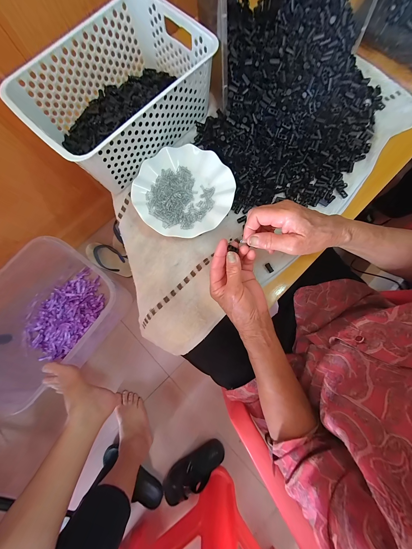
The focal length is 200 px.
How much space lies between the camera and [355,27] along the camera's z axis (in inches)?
14.15

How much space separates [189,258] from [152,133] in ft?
0.736

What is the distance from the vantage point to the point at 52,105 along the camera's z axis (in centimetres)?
36.2

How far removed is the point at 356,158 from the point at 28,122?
22.55 inches

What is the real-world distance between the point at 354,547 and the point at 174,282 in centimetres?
35.2

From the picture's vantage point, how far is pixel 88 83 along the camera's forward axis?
1.241 ft

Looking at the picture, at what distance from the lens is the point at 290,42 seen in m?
0.357

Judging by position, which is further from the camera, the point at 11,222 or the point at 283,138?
the point at 11,222

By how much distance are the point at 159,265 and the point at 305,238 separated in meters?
0.251

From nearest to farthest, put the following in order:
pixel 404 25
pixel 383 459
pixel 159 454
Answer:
1. pixel 383 459
2. pixel 404 25
3. pixel 159 454

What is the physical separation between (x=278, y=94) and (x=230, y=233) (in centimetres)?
26.8

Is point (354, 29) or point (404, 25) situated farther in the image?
point (404, 25)

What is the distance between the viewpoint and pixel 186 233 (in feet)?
1.161

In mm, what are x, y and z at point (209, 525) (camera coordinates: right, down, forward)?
(10, 755, 595)

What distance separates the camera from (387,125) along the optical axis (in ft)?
1.350

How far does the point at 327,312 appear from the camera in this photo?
1.254 ft

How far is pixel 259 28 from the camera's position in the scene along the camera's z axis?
14.52 inches

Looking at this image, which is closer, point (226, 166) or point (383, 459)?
point (383, 459)

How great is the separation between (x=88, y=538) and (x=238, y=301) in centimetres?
61.0

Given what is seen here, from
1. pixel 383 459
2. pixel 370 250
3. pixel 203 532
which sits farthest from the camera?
pixel 203 532

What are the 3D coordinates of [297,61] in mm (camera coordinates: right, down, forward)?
(166, -389, 360)

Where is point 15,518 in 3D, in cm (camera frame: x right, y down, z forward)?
(-31.9, 40.9, 33.1)

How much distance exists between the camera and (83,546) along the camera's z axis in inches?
15.79
